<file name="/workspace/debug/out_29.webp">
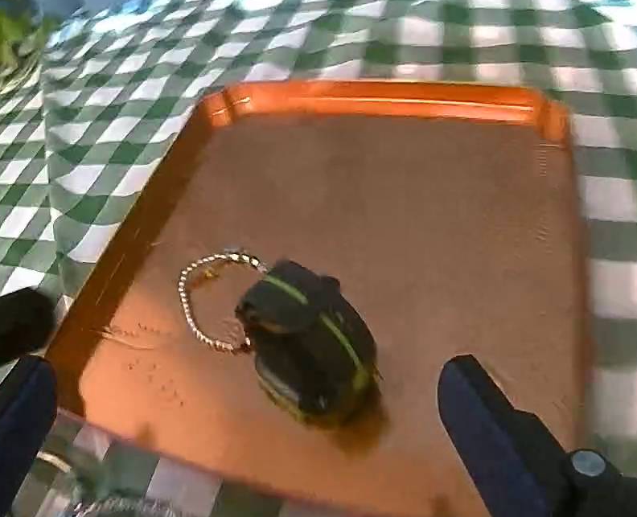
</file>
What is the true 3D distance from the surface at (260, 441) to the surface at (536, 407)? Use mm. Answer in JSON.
{"answer_mm": 114}
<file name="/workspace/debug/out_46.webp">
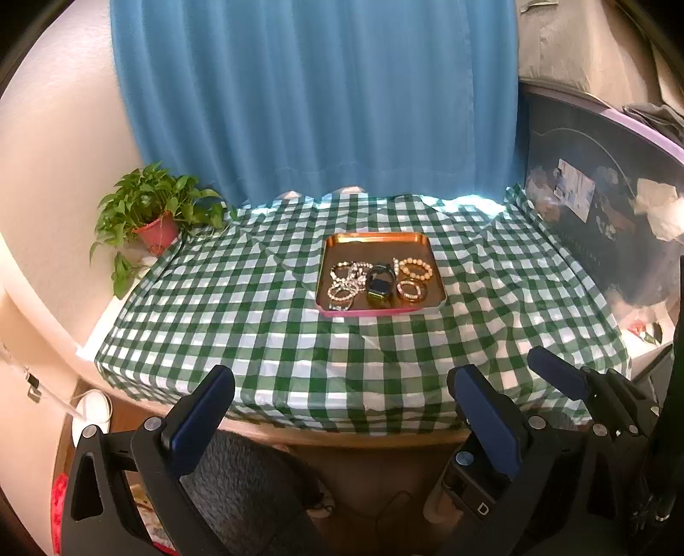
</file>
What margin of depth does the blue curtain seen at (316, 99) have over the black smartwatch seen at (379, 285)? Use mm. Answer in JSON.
{"answer_mm": 81}
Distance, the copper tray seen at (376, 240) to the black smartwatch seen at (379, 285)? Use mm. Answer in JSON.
{"answer_mm": 176}
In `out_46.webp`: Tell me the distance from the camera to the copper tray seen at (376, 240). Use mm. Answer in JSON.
{"answer_mm": 642}
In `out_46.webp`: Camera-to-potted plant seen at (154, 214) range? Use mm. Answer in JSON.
{"answer_mm": 622}
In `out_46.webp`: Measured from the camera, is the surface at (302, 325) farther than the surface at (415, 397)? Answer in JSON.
{"answer": true}
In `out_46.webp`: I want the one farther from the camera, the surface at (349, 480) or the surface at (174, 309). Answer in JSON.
{"answer": "surface at (349, 480)"}
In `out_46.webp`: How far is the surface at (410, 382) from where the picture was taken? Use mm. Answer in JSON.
{"answer_mm": 377}
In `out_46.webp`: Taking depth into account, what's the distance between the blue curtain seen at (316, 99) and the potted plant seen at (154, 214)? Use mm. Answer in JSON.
{"answer_mm": 582}
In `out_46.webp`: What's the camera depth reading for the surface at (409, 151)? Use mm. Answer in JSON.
{"answer_mm": 654}
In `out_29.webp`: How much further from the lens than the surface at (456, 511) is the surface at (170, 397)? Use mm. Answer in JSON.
{"answer_mm": 55}
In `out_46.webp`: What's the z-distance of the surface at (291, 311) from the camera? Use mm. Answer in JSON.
{"answer_mm": 503}
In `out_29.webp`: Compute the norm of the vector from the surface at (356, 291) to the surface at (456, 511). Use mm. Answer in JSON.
{"answer_mm": 113}
